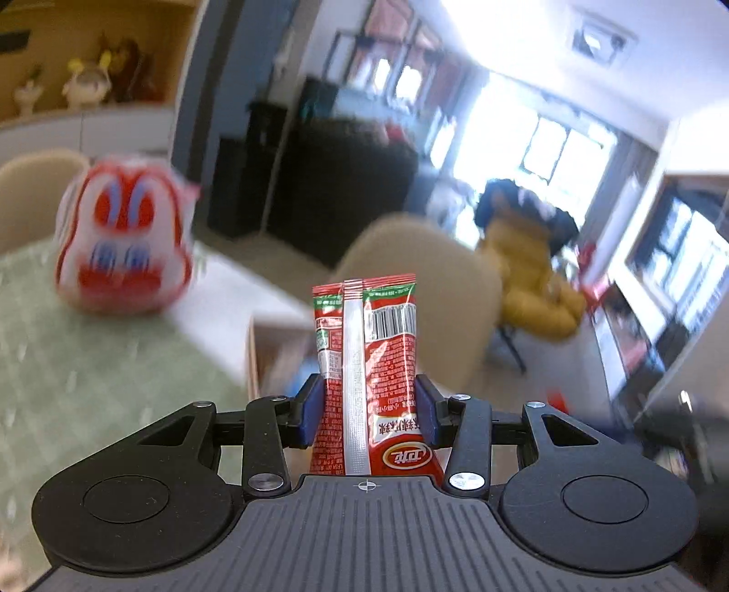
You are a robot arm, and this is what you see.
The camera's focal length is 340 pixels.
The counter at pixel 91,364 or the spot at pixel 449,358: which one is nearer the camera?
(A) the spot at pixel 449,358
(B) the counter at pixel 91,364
B
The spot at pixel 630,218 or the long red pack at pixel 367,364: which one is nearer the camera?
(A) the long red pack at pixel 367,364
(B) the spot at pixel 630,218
A
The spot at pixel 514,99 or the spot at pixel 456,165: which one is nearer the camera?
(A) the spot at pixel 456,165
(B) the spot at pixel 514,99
B
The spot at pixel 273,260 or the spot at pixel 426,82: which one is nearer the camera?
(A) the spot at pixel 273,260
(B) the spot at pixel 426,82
A
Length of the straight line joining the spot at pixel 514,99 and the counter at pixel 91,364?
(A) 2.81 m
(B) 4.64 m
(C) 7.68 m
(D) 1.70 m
B
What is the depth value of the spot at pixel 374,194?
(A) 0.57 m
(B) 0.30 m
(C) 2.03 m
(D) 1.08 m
C
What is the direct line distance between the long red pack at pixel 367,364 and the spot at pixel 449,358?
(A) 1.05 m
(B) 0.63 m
B
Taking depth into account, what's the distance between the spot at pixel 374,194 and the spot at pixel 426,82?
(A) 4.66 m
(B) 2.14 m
B
